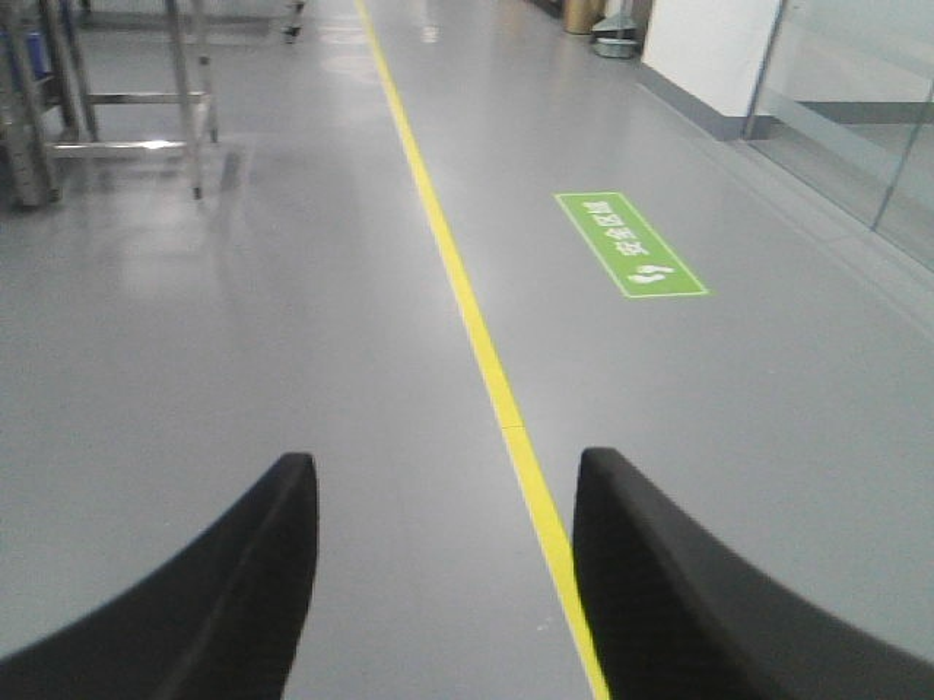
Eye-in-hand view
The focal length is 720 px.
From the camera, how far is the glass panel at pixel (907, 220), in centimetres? 253.5 cm
